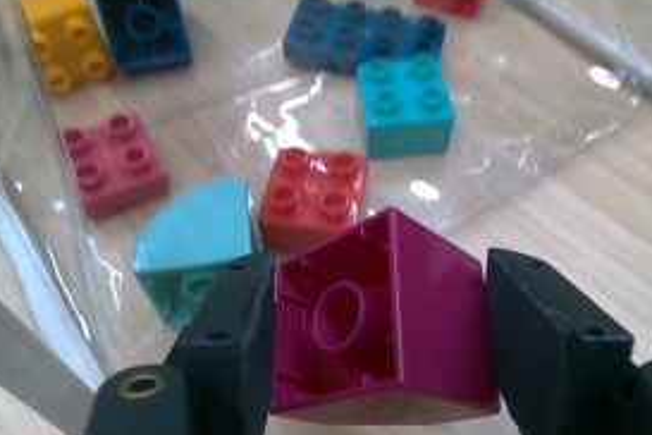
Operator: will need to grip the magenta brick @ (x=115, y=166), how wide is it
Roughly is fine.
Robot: Just about 3 cm.
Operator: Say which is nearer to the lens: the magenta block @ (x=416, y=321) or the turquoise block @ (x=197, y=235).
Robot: The magenta block, I think.
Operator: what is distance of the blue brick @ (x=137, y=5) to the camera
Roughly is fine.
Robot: Its depth is about 21 cm.
